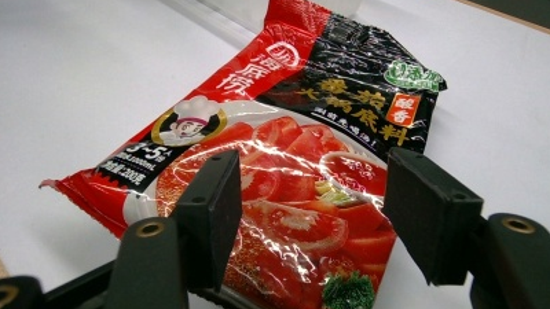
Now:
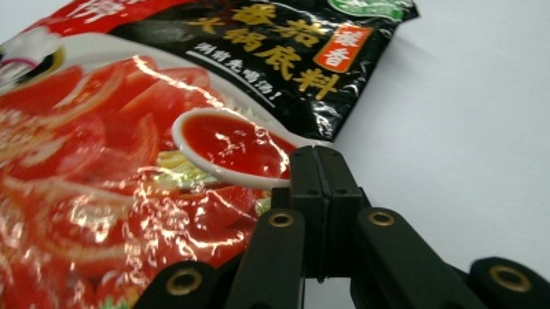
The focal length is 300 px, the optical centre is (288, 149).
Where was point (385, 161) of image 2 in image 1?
hidden
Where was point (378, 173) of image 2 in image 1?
hidden
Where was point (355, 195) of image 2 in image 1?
on the gripper
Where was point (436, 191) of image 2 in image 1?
hidden
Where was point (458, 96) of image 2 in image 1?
hidden
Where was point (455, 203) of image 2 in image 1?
hidden
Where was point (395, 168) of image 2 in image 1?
hidden
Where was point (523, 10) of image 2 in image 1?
[438, 69]
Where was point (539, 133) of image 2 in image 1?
[449, 150]
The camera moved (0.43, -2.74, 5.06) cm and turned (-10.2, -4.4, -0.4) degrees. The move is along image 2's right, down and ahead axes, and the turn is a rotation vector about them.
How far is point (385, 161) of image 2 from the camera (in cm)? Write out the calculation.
Same point in image 1: hidden, so can't triangulate
Estimated depth ≈ 14.0 cm
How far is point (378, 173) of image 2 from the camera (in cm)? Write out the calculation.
Same point in image 1: hidden, so can't triangulate
Estimated depth ≈ 13.7 cm
